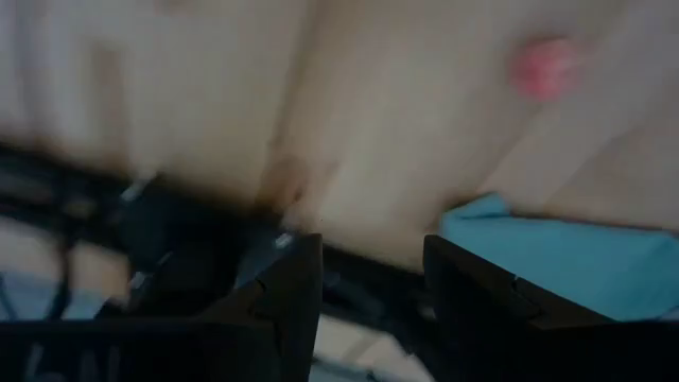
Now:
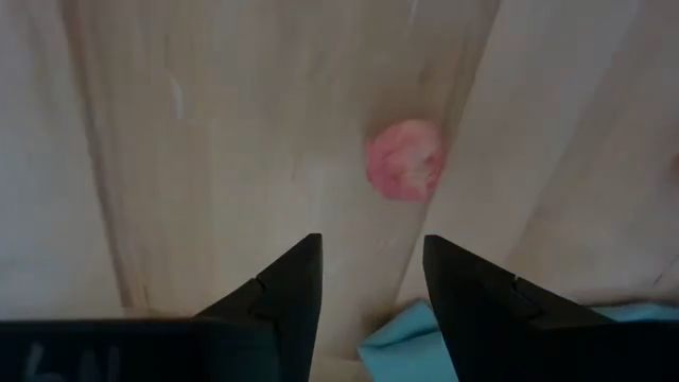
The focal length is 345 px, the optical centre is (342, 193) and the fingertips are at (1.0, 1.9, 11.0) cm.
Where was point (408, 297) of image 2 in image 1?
[488, 189]
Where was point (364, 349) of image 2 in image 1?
[446, 219]
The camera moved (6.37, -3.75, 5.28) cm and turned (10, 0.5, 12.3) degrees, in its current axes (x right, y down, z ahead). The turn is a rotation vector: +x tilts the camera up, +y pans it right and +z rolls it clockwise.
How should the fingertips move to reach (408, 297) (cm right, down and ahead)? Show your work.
In image 1: (488, 189)
Lens distortion: small
Without the rotation = (488, 189) rotated by (-10, -0.5, -12.3) degrees = (487, 218)
Parallax in x = 487 − 408 = 79 px
Pixels from centre = 487 − 342 = 145 px
Depth = (focal length × move right − pixels from centre × move ahead) ÷ parallax = (345 × 6.37 − 145 × 5.28) ÷ 79 = (2197.65 − 765.6) ÷ 79 = 1432.05 ÷ 79 = 18.1 cm
Right of the camera = (x − centre x) × depth ÷ focal length = (408 − 342) × 18.1 ÷ 345 = 3.5 cm
Down from the camera = (y − centre y) × depth ÷ focal length = (297 − 193) × 18.1 ÷ 345 = 5.5 cm
Offset = (right, down, depth) − fingertips = (3.5, 5.5, 18.1) − (1.0, 1.9, 11.0) = (2.5, 3.6, 7.1) cm
Between the fingers? no
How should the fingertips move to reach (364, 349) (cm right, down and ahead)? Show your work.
In image 1: (446, 219)
Lens distortion: small
Without the rotation = (446, 219) rotated by (-10, -0.5, -12.3) degrees = (455, 257)
Parallax in y = 257 − 349 = -92 px
Pixels from centre = 257 − 193 = 64 px
Depth = (focal length × move down − pixels from centre × move ahead) ÷ parallax = (345 × (-3.75) − 64 × 5.28) ÷ (-92) = (-1293.75 − 337.92) ÷ (-92) = -1631.67 ÷ (-92) = 17.7 cm
Right of the camera = (x − centre x) × depth ÷ focal length = (364 − 342) × 17.7 ÷ 345 = 1.1 cm
Down from the camera = (y − centre y) × depth ÷ focal length = (349 − 193) × 17.7 ÷ 345 = 8.0 cm
Offset = (right, down, depth) − fingertips = (1.1, 8.0, 17.7) − (1.0, 1.9, 11.0) = (0.1, 6.1, 6.7) cm
Between the fingers? no
